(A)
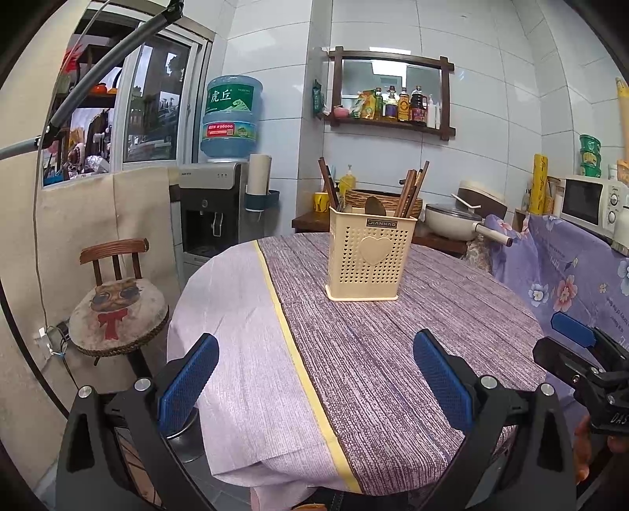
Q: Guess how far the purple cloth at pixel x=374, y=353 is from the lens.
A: That's 29.2cm.
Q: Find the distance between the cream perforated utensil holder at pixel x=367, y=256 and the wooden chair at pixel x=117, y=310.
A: I get 61.1cm.
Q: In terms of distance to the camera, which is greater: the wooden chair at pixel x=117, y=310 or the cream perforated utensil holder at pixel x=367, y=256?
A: The wooden chair, by depth.
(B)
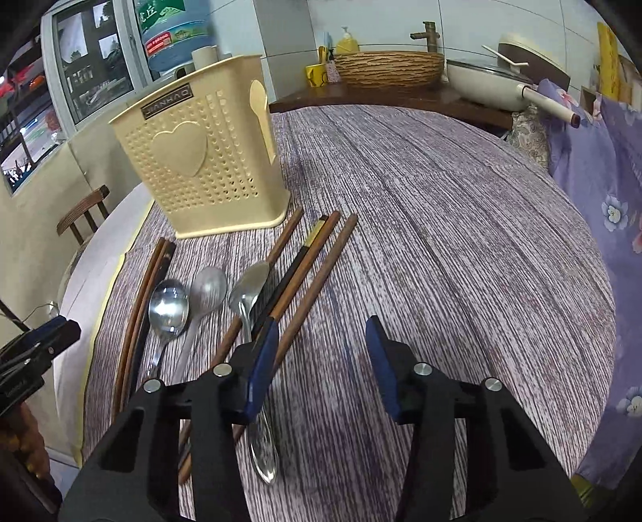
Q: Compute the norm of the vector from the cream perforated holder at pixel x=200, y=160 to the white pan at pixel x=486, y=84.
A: Close to 68.5cm.
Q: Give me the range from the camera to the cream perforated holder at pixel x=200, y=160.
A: It's 17.4cm away.
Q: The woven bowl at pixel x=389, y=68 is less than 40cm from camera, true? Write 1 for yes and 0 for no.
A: 0
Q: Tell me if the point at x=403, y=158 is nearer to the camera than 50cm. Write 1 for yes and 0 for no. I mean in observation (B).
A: 1
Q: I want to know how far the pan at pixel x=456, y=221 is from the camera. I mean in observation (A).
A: I'd estimate 86.4cm.
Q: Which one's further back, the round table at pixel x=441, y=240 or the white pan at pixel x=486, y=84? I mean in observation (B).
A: The white pan, I'd say.
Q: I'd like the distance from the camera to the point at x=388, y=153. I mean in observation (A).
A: That's 125.9cm.
